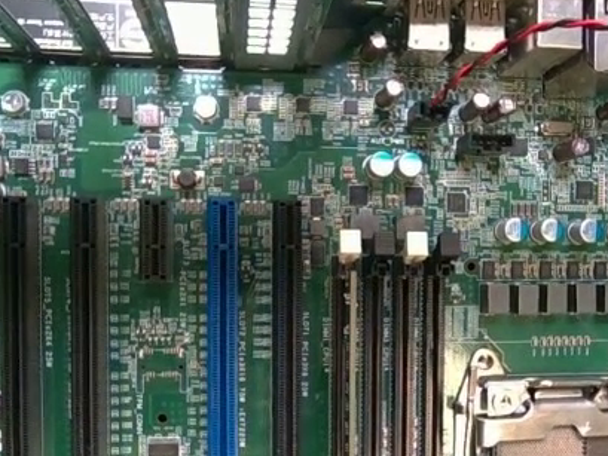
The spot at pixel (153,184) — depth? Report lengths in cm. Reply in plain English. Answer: From the lens, the spot at pixel (153,184) is about 19 centimetres away.
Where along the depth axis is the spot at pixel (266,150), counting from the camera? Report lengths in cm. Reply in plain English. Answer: The spot at pixel (266,150) appears at a camera distance of 19 centimetres.
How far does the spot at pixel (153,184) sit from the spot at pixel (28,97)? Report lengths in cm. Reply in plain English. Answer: The Euclidean distance from the spot at pixel (28,97) to the spot at pixel (153,184) measures 5 centimetres.
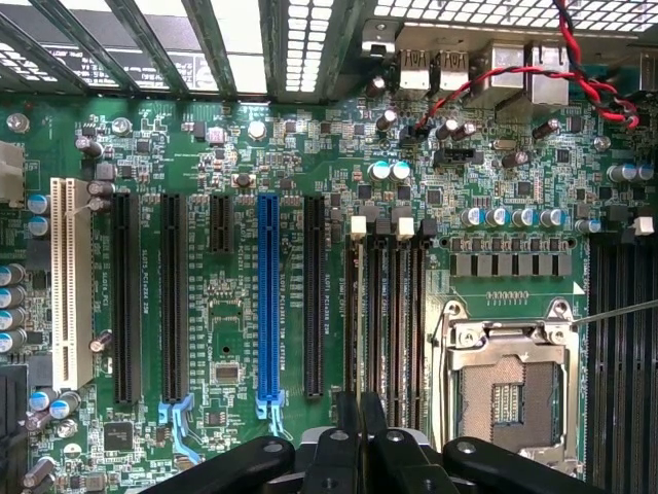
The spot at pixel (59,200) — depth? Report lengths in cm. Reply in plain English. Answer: From the lens, the spot at pixel (59,200) is about 16 centimetres away.
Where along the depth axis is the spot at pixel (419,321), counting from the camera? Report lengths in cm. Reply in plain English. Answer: The spot at pixel (419,321) appears at a camera distance of 19 centimetres.
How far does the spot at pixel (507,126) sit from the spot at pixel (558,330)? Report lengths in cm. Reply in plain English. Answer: The Euclidean distance from the spot at pixel (558,330) to the spot at pixel (507,126) measures 10 centimetres.
